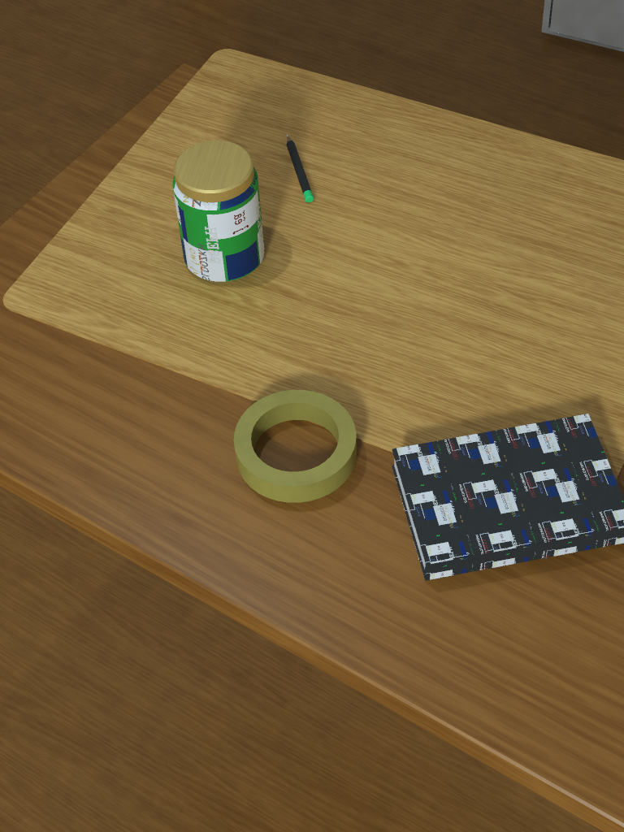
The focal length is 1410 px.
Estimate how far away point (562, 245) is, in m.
1.389
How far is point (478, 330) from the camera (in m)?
1.323
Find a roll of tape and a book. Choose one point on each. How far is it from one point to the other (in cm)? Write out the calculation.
Roll of tape: pixel (297, 481), depth ≈ 119.0 cm
Book: pixel (509, 496), depth ≈ 117.1 cm
Gap in the image plane ≈ 17.6 cm
Depth gap = 119.0 - 117.1 = 1.9 cm
Distance = √(gap in the image plane² + depth gap²) = √(17.6² + 1.9²) = 17.7 cm
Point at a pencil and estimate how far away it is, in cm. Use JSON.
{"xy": [299, 170], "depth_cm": 146.1}
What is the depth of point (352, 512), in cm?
120.0
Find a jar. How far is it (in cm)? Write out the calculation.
Location: (218, 210)
Opposite edges: (211, 140), (224, 280)
Span in pixels = √((224 - 211)² + (280 - 140)²) = 141 px
Actual span ≈ 13.4 cm
Distance from the camera = focal length × actual span / span in pixels = 1410 × 13.4 / 141 = 134.0 cm
